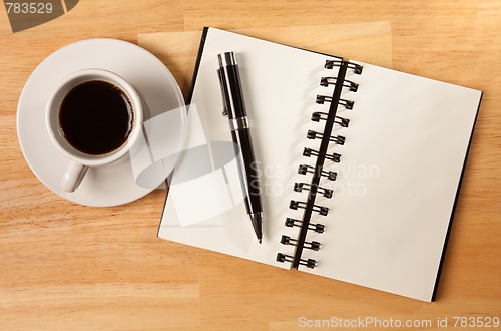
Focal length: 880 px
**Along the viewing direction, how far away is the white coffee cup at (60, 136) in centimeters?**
59.7

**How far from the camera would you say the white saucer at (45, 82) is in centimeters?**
62.4

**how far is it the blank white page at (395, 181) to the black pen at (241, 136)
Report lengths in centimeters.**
11.8

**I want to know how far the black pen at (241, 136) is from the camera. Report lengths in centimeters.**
63.5

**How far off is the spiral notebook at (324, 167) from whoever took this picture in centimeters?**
64.4

